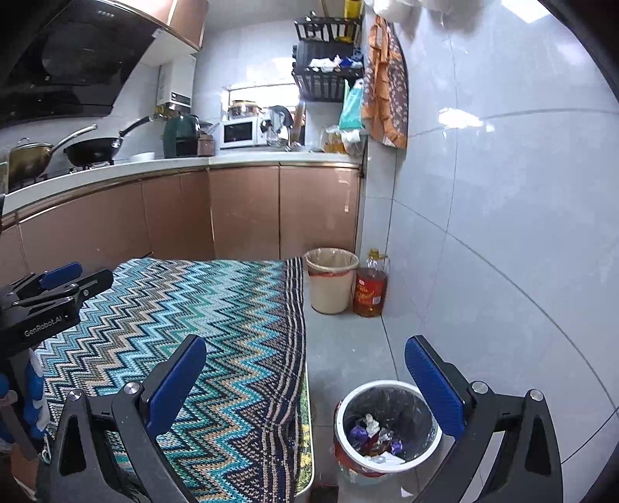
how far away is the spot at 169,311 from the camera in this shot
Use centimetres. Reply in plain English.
43.5cm, roughly.

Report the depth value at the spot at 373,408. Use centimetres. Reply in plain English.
It's roughly 53.6cm from the lens.

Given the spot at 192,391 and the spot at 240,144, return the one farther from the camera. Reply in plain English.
The spot at 240,144 is deeper.

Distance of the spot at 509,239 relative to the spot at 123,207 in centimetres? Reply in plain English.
They're about 110.4cm apart.

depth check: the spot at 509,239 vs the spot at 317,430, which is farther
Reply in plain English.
The spot at 317,430 lies farther out.

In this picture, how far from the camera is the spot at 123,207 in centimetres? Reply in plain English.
Maybe 66.4cm.

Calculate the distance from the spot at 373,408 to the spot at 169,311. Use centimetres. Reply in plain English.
It's about 55.3cm.

